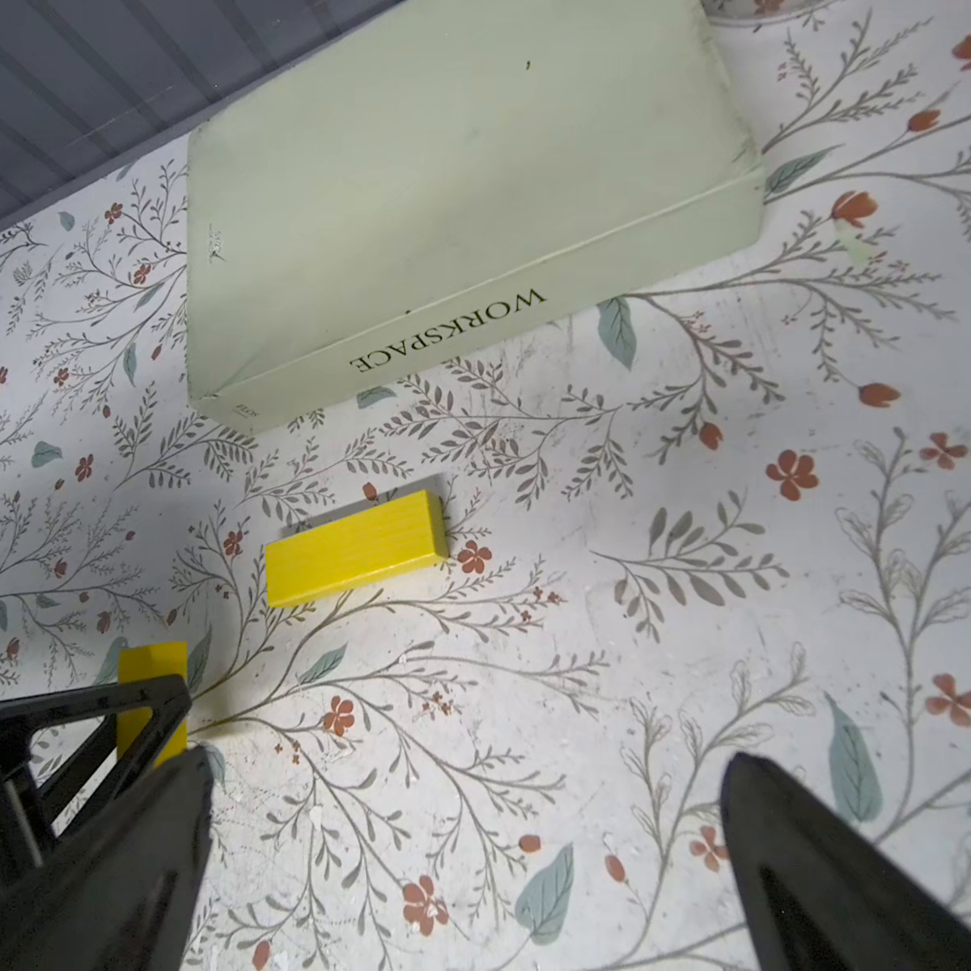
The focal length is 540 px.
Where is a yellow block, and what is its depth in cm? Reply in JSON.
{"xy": [387, 540], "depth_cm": 24.2}
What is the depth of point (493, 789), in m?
0.21
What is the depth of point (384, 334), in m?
0.25
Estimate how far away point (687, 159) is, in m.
0.20
